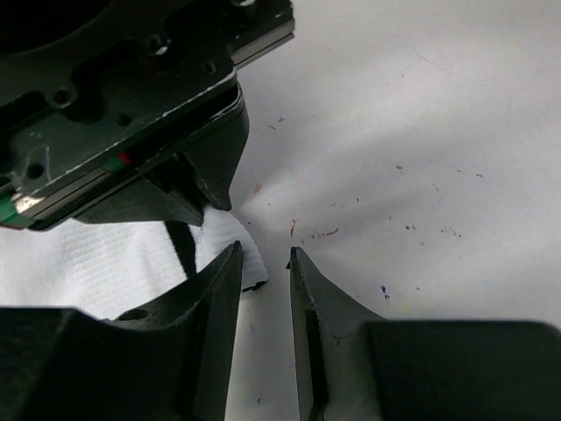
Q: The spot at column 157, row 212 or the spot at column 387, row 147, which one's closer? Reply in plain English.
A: The nearer one is the spot at column 157, row 212.
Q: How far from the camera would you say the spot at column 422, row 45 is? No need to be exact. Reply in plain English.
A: The depth is 8 inches.
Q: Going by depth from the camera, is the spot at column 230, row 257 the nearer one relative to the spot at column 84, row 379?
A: no
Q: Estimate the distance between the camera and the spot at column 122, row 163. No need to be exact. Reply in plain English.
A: Depth: 3 inches.
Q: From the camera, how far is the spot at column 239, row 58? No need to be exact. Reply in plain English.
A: Maybe 3 inches.
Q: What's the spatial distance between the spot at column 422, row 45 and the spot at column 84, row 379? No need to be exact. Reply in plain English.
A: My estimate is 9 inches.
